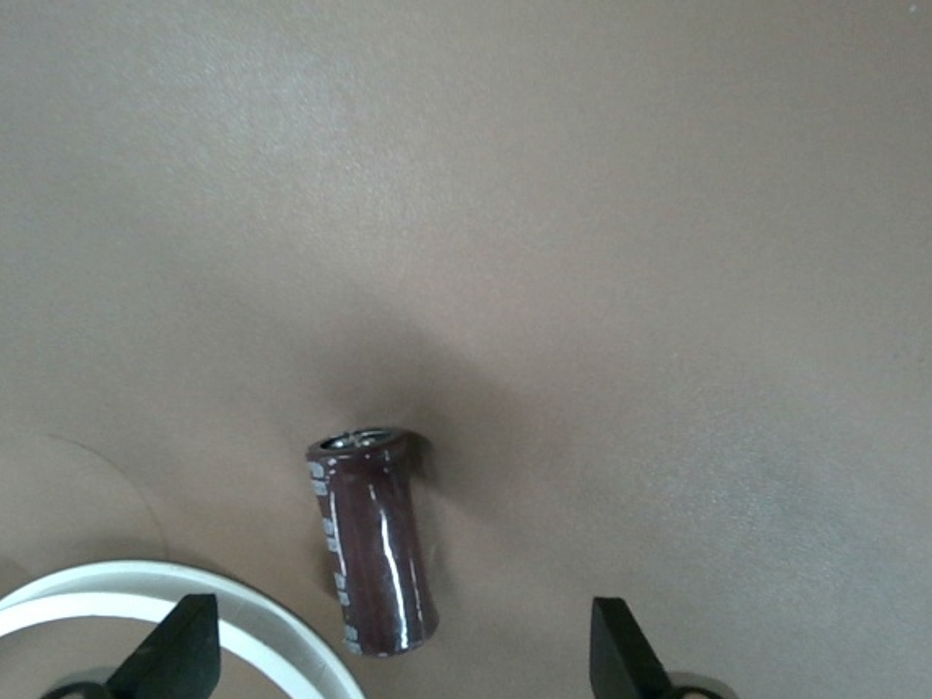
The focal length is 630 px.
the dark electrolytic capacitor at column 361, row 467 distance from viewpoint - 0.174 m.
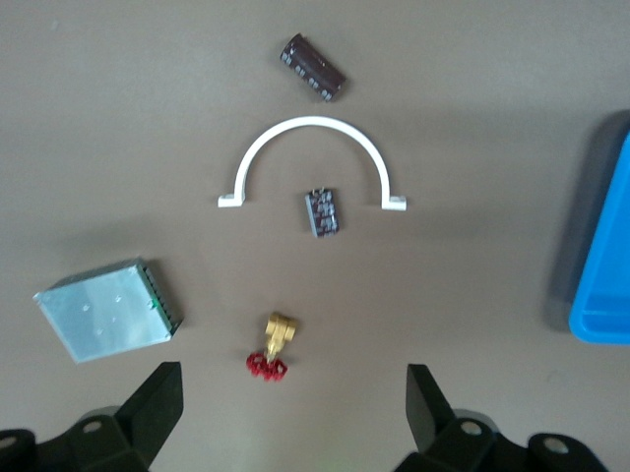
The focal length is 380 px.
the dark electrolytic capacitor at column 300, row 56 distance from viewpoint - 0.349 m.
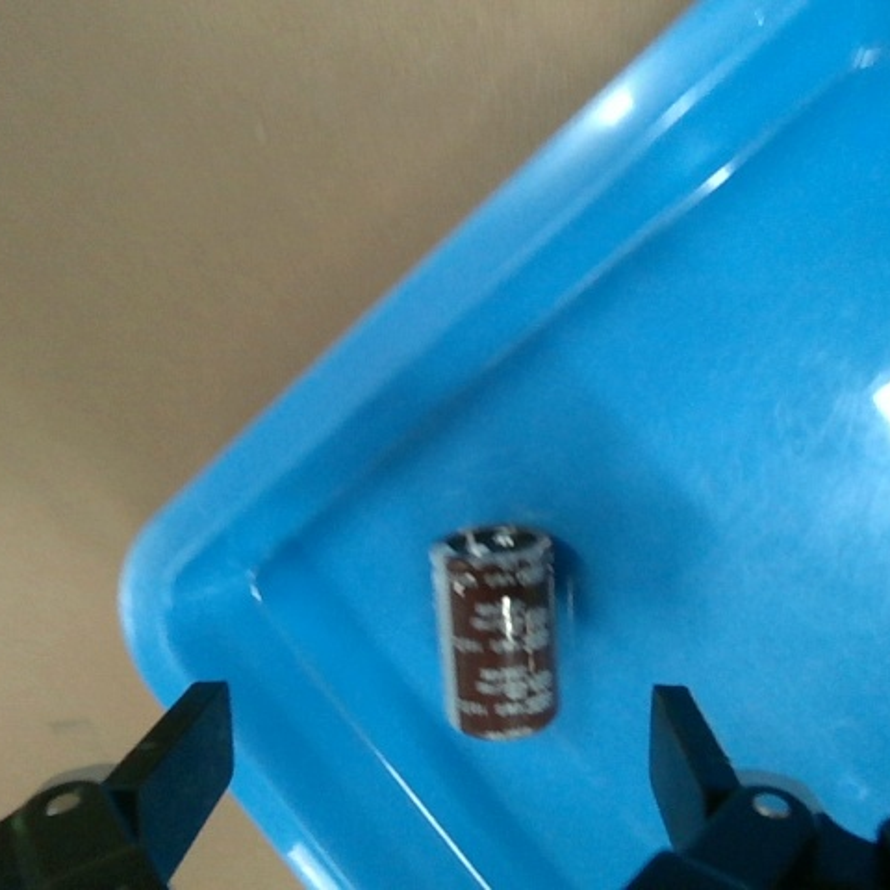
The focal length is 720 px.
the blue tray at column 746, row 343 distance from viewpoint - 0.166 m.
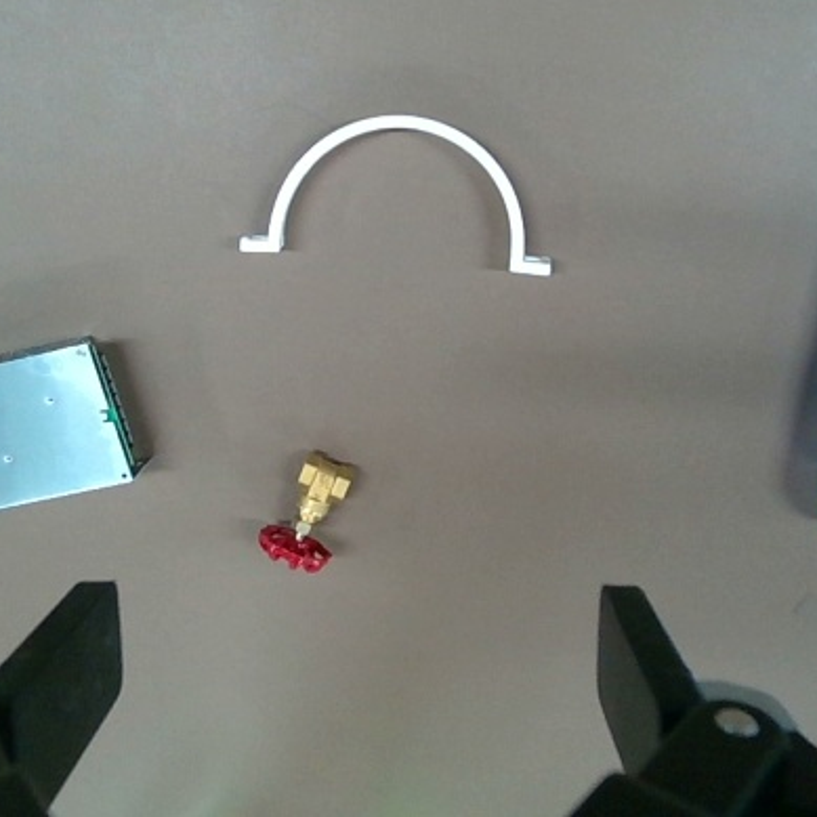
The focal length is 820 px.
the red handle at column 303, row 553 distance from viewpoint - 0.558 m.
